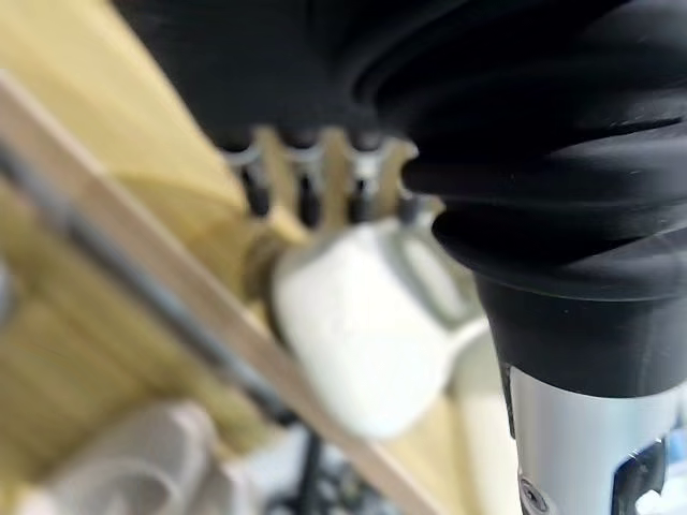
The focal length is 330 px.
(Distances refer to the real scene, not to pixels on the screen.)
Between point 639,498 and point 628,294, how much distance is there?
87mm

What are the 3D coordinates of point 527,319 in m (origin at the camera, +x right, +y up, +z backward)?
(0.046, -0.011, -0.089)

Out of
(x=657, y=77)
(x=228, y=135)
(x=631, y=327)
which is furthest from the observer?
(x=228, y=135)

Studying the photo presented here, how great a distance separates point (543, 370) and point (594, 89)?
7.2 centimetres

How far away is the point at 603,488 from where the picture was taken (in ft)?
0.339

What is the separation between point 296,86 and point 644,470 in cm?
14.2

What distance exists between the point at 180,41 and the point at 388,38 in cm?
4.6

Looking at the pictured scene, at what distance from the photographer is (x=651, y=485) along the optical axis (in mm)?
101

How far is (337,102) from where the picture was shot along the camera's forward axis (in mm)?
80

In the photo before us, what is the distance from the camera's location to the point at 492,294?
9.3cm

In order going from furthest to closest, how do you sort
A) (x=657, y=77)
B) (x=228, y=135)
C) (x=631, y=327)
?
(x=228, y=135), (x=631, y=327), (x=657, y=77)

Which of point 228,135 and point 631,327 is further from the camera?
point 228,135

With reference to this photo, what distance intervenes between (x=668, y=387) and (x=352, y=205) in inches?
5.73

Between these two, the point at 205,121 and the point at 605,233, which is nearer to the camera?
the point at 605,233

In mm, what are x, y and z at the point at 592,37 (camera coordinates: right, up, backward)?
(35, 35, -48)

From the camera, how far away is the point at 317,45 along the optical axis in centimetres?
6.6

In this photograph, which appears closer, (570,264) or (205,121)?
(570,264)

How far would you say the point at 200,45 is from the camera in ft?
0.235

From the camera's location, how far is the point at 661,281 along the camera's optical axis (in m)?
0.063

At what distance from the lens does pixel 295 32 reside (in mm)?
64

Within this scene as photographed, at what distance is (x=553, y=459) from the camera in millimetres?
107

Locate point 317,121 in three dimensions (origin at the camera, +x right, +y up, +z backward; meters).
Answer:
(-0.009, 0.041, -0.090)

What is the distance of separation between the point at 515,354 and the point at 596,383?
0.065ft
